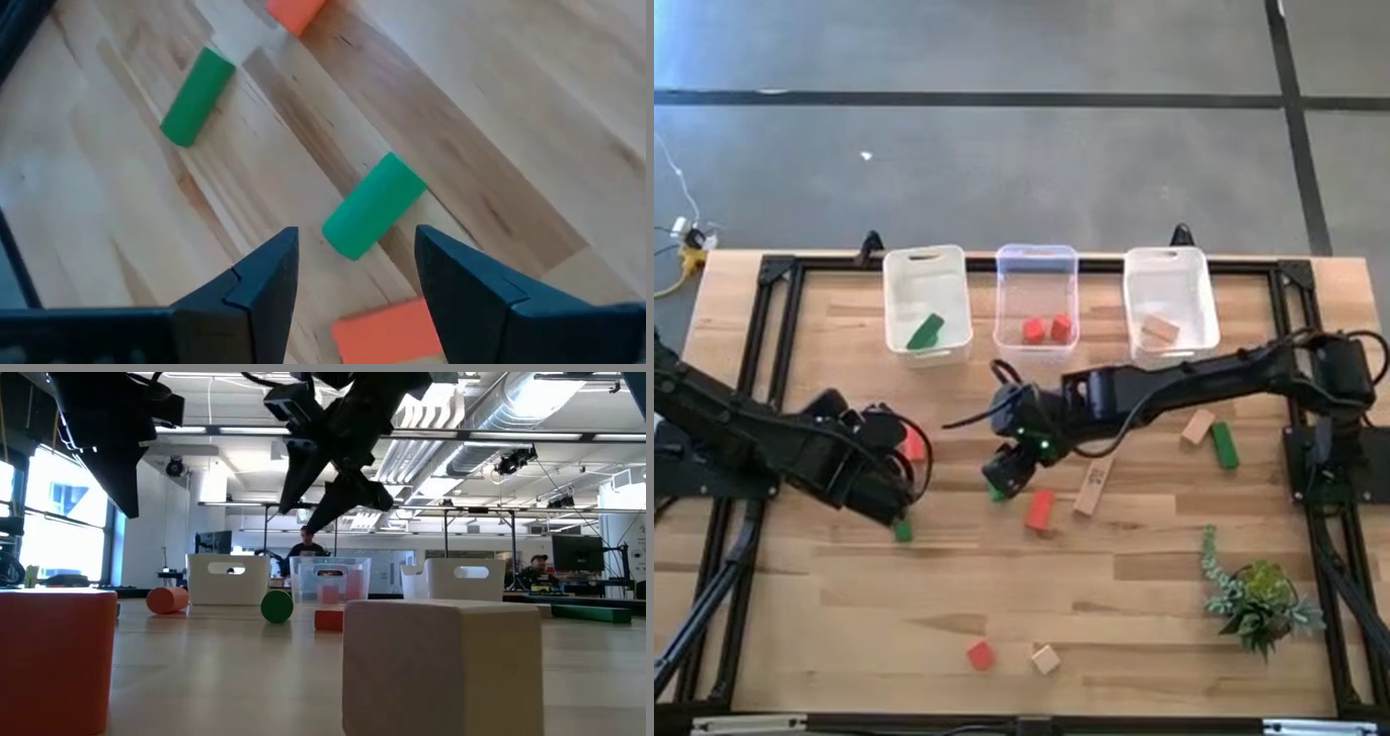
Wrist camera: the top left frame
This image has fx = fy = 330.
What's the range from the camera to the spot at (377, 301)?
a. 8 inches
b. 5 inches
a. 8 inches
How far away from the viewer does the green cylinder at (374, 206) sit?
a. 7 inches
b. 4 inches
a. 7 inches
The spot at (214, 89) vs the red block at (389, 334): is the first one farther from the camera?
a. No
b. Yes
b. Yes
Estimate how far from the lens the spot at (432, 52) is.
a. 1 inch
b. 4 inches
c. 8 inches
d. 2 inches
c. 8 inches
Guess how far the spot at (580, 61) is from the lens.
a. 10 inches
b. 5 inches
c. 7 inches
c. 7 inches
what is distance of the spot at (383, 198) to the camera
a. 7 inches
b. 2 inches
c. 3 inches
a. 7 inches
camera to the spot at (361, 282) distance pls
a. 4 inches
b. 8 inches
b. 8 inches
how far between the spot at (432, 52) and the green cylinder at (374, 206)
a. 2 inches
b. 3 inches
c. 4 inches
c. 4 inches
